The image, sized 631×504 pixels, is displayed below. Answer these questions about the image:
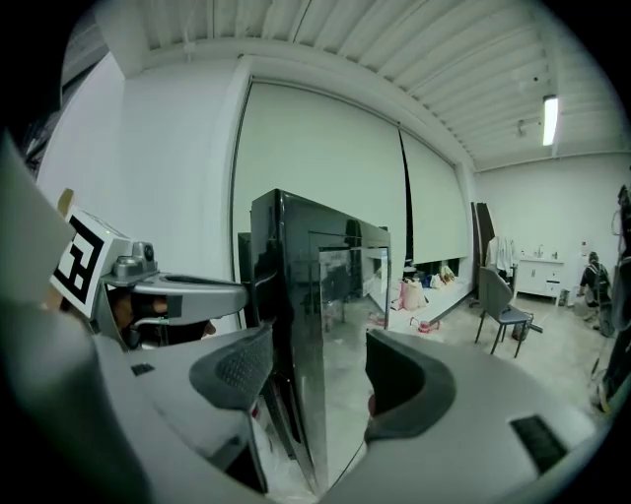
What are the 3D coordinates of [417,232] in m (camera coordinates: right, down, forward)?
(1.146, -0.249, 1.537)

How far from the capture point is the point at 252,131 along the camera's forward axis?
843 mm

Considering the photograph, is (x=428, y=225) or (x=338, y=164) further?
(x=428, y=225)

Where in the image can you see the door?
(295, 325)

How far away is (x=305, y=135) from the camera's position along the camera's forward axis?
1.00m

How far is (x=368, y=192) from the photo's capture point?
1.29 m

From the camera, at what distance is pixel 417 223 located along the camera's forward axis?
153.7cm

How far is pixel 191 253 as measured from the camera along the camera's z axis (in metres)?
0.64

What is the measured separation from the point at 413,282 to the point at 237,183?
1.75 metres

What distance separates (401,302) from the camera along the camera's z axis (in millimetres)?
1309

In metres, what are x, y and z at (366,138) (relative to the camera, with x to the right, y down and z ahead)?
(0.484, -1.185, 1.256)

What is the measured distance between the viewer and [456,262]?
87.89 inches

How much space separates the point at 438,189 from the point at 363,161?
1425 millimetres

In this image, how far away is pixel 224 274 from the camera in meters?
0.71

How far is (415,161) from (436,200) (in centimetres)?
61.4

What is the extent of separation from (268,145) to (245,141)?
0.536 feet

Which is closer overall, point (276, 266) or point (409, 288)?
point (276, 266)

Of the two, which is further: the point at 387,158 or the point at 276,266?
the point at 387,158
